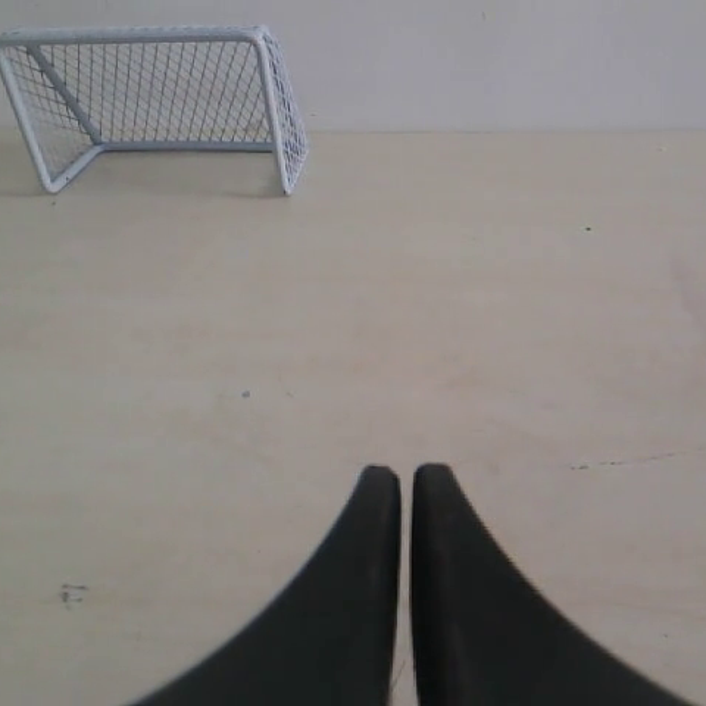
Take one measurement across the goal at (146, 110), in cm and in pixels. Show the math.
Real span ≈ 21.4 cm
Edges: (13, 110), (297, 110)
Span in pixels = 297 − 13 = 284 px
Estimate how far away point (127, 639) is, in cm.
28.3
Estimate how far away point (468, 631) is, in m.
0.07
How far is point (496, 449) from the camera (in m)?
0.35
